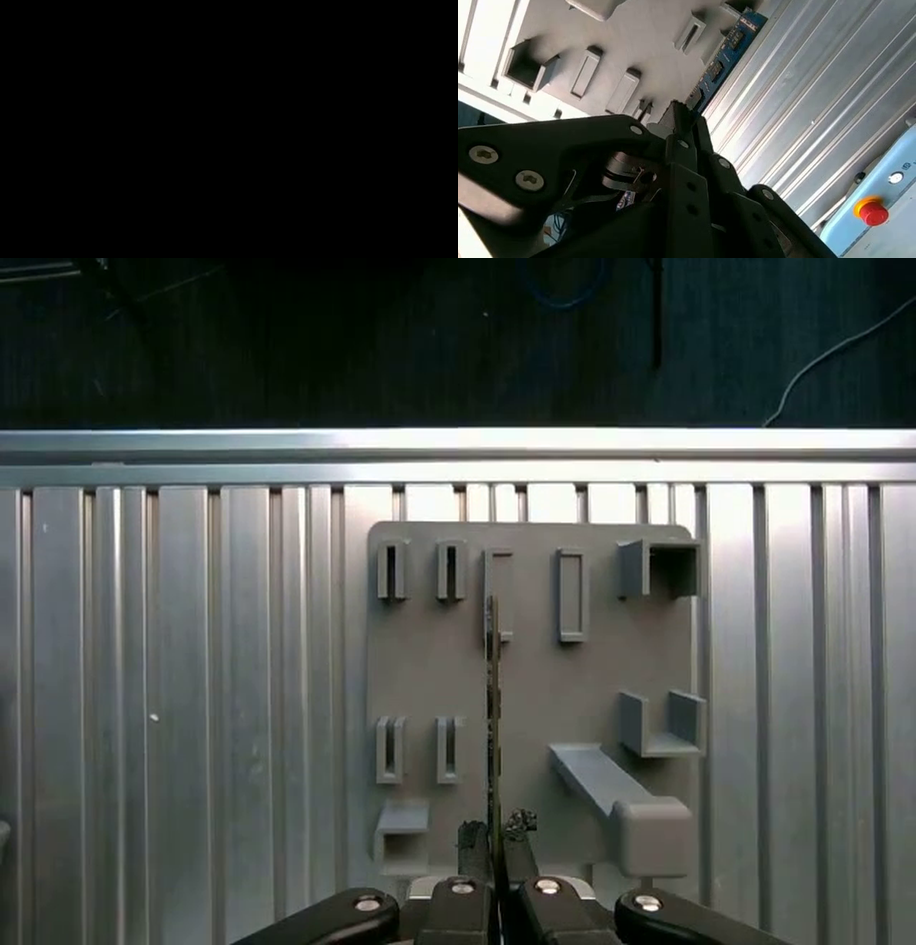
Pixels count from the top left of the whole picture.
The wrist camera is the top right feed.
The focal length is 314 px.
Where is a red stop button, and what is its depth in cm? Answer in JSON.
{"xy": [872, 213], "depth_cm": 37.4}
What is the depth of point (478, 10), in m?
0.325
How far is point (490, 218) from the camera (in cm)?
7.2
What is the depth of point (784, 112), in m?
0.373
